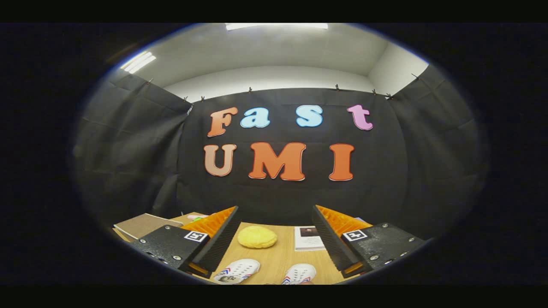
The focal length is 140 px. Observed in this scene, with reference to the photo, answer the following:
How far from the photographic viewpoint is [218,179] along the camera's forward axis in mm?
829

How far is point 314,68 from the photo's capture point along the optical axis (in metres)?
1.61

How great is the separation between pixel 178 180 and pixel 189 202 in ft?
0.72

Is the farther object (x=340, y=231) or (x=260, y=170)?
(x=260, y=170)

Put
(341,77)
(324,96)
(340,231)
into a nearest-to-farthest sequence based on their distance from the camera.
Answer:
(340,231)
(324,96)
(341,77)

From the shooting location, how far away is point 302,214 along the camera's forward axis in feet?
2.38

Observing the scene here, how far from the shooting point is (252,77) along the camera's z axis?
158.2 cm

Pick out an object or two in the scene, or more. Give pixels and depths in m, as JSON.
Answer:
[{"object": "white printed leaflet", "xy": [309, 238], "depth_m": 0.489}, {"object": "square black-and-white marker", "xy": [196, 236], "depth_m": 0.065}, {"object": "light wood-grain table", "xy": [280, 261], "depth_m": 0.367}]

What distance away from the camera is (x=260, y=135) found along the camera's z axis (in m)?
0.81

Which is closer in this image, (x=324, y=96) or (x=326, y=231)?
(x=326, y=231)

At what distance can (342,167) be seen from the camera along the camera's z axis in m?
0.72

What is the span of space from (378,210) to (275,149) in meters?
0.78

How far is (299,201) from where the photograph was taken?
0.74 metres

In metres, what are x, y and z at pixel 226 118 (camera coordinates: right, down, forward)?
(-0.346, -0.321, 0.868)

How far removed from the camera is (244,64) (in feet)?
5.12

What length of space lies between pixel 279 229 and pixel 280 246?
15.1 cm

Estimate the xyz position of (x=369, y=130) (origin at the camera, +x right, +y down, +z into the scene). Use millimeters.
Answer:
(571, -210, 721)

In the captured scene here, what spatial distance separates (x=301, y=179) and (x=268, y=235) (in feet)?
1.26
